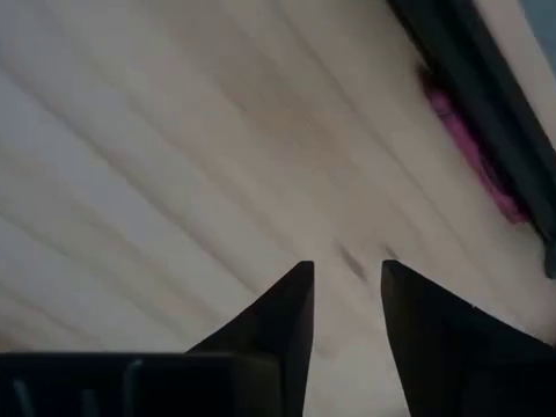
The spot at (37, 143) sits 172 mm from the camera.
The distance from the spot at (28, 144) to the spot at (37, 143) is 4 mm.
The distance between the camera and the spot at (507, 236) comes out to 186 mm.
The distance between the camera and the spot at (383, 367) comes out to 224 mm.
